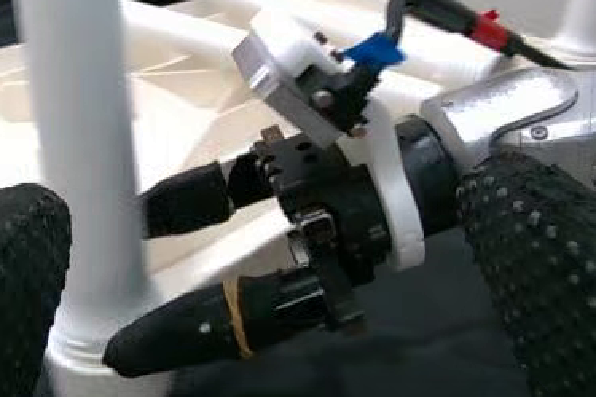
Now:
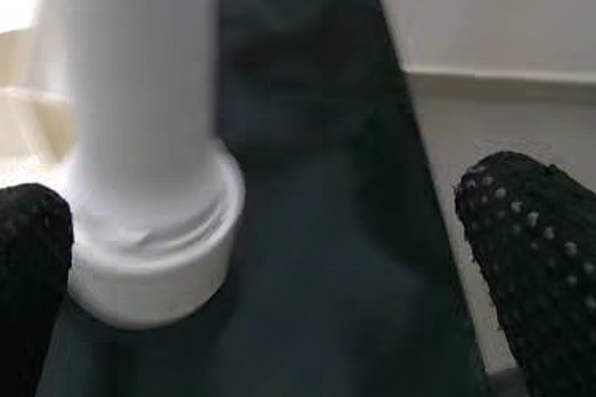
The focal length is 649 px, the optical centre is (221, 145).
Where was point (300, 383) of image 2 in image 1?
out of view
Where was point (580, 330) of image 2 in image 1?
on the gripper
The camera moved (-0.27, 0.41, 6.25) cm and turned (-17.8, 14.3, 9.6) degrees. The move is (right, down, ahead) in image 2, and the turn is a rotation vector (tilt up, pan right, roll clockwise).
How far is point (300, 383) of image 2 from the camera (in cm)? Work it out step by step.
Same point in image 1: out of view, so can't triangulate
Depth by eye ≈ 20.5 cm
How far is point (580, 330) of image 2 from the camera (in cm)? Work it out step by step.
Same point in image 1: it moves with the camera, so can't triangulate
Depth by eye ≈ 7.2 cm
